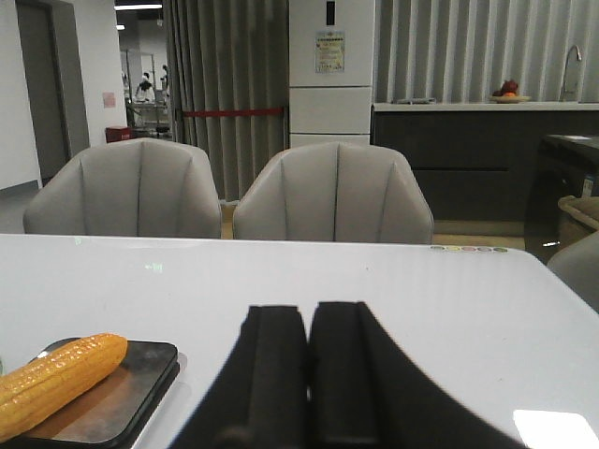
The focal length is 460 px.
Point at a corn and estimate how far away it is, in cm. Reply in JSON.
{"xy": [38, 388], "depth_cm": 35.3}
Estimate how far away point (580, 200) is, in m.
1.545
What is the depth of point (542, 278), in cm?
71.7
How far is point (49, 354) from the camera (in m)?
0.388
